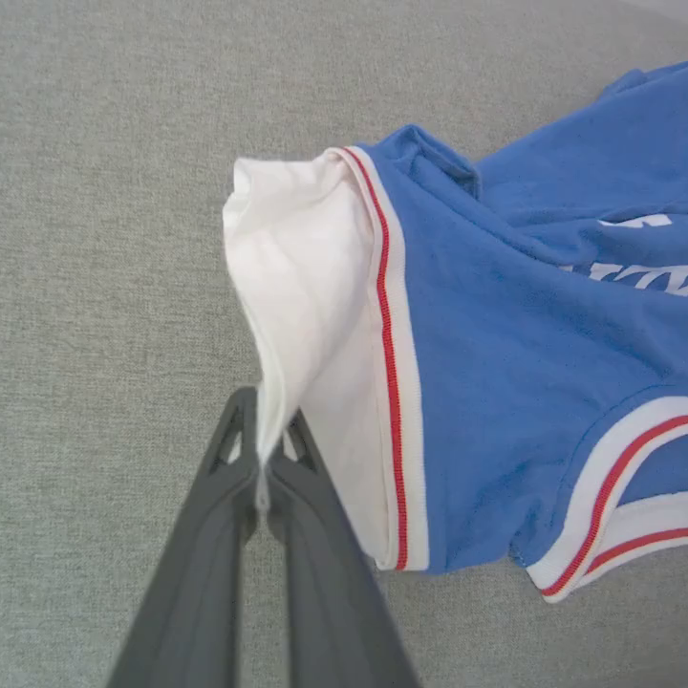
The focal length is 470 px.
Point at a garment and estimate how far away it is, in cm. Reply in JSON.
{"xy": [530, 354], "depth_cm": 20.1}
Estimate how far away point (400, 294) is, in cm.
18.9
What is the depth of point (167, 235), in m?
0.197
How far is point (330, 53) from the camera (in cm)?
25.3
